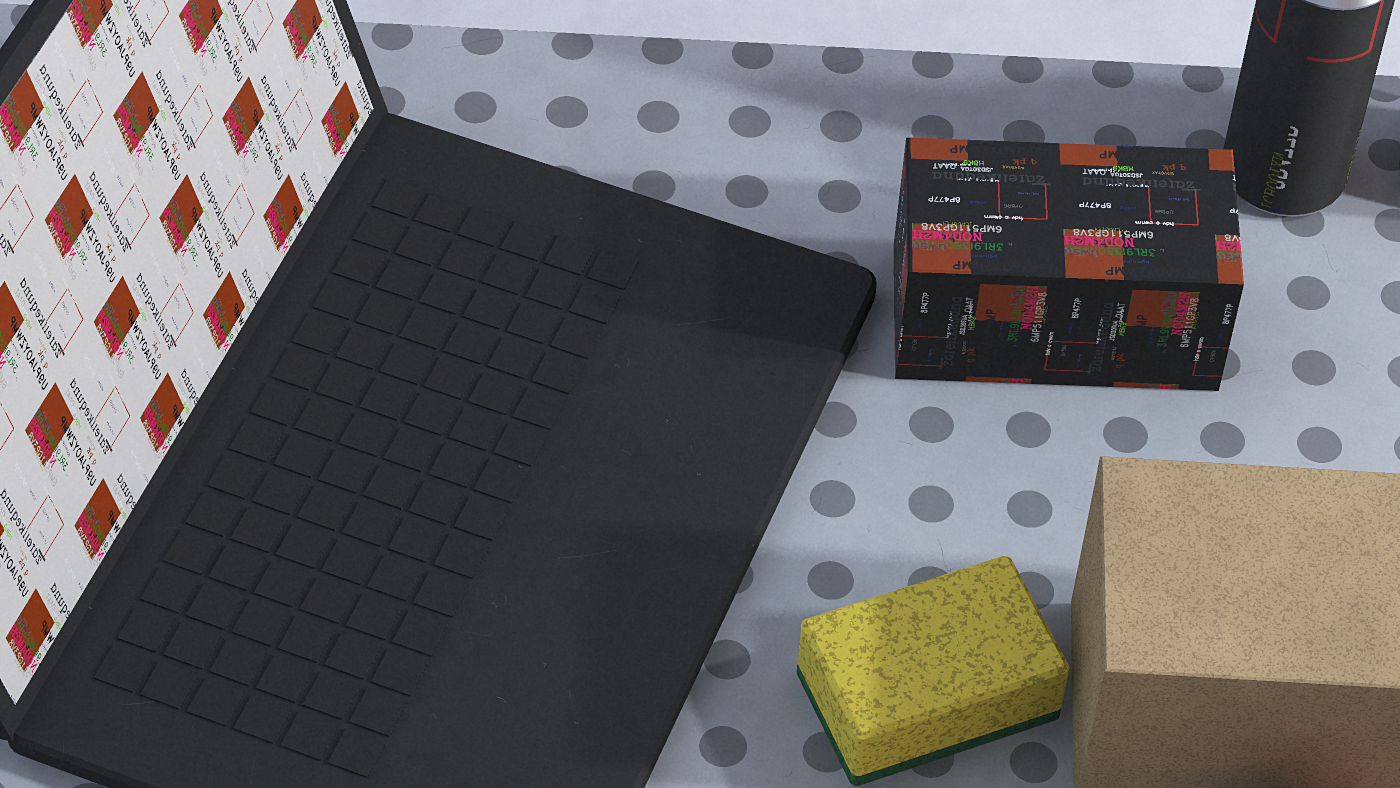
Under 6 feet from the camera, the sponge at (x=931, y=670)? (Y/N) Y.
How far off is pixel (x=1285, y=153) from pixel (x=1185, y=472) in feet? 0.7 feet.
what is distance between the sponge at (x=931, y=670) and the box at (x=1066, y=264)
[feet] 0.6 feet.
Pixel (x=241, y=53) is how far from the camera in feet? 4.8 feet.
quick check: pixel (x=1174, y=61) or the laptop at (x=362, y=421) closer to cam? The laptop at (x=362, y=421).
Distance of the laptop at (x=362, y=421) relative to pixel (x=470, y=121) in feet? 0.6 feet.
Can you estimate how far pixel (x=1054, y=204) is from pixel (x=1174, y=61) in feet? 3.7 feet.
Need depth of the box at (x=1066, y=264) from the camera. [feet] 4.8 feet.
